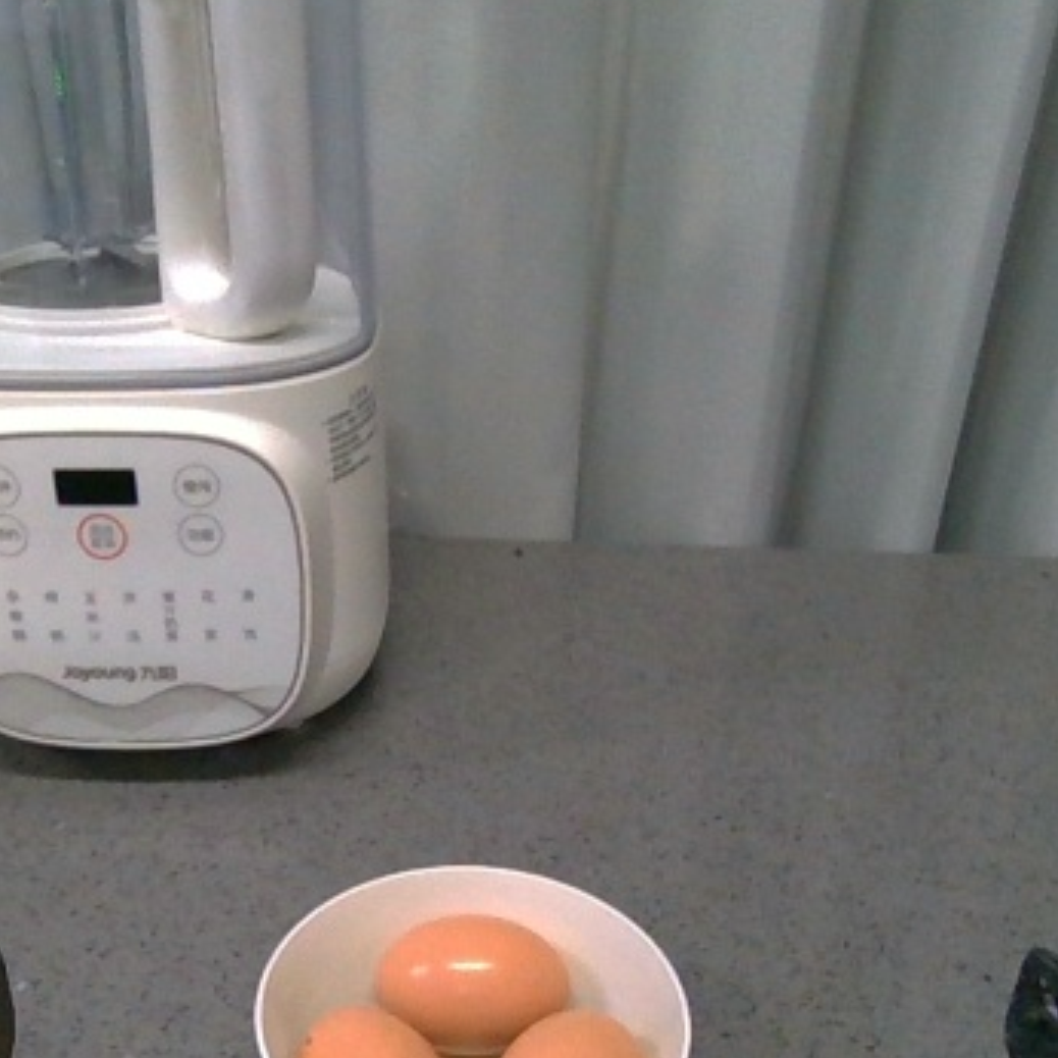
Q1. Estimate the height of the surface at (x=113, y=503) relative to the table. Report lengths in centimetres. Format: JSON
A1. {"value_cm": 12.9}

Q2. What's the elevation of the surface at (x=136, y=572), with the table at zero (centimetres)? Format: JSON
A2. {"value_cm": 10.2}

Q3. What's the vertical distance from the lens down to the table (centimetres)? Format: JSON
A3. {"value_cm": 28.8}

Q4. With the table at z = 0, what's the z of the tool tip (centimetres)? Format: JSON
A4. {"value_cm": 21.7}

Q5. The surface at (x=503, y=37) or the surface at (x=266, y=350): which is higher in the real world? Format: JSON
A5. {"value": "surface at (x=503, y=37)"}

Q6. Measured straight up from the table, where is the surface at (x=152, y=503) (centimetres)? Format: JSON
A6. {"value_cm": 12.9}

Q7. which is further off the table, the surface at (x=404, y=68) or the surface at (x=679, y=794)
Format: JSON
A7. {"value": "surface at (x=404, y=68)"}

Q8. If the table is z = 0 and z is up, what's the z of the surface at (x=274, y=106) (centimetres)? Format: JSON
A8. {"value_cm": 25.7}

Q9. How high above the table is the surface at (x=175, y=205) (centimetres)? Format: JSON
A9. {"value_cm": 22.3}

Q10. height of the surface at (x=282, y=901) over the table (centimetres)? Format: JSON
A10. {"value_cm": 0.0}

